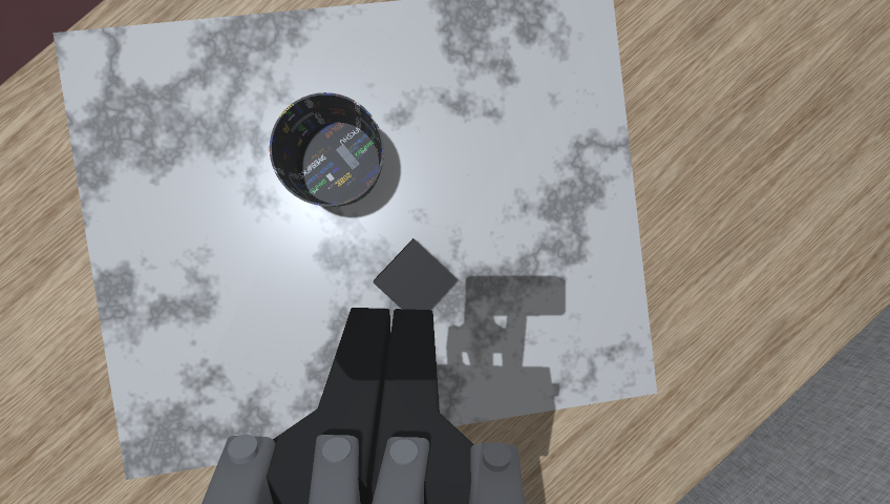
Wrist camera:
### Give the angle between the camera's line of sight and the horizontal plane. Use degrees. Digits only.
84

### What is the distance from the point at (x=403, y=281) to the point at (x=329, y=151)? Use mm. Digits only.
142

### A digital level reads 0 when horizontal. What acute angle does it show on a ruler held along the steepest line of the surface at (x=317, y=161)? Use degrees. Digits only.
0

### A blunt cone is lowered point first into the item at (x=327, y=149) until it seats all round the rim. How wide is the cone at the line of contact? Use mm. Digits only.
85

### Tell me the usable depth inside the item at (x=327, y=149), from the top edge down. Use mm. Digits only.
91

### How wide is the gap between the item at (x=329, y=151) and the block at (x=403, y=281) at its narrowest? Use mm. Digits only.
58

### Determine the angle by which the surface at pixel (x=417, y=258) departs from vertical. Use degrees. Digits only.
90

